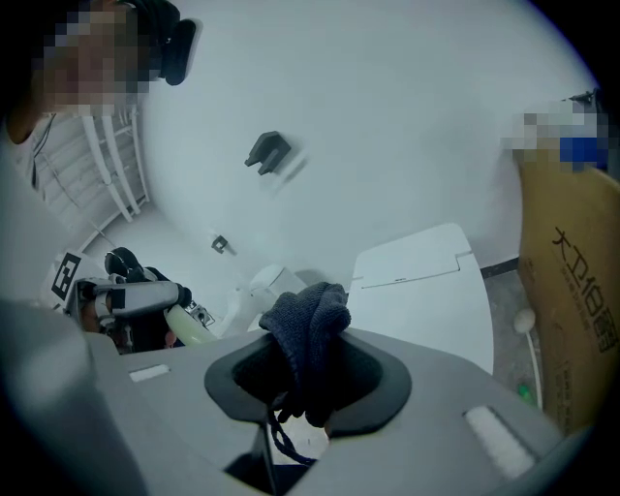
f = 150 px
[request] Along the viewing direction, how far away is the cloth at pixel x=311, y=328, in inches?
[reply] approximately 3.3 in
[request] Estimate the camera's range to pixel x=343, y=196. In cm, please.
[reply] approximately 59.1 cm
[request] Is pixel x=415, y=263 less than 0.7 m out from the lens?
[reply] yes
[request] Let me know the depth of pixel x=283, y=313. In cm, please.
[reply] approximately 8.8 cm
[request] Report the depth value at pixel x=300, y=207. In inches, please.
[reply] approximately 28.7 in
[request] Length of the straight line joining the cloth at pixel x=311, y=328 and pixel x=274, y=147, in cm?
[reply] approximately 65.9 cm
